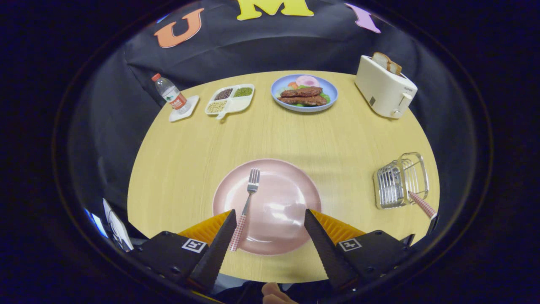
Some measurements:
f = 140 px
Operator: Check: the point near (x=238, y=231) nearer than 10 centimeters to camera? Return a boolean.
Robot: false
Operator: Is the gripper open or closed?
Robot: The gripper is open, with its two jaws spread apart.
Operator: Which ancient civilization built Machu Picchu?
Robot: The Inca civilization built Machu Picchu.
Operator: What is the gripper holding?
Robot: It doesn't appear to be holding anything.
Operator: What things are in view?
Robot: A table holds a pink plate, a fork, a wire basket, a toaster with bread, a plate of food, a divided dish and a bottle, with colourful letters on the dark backdrop.
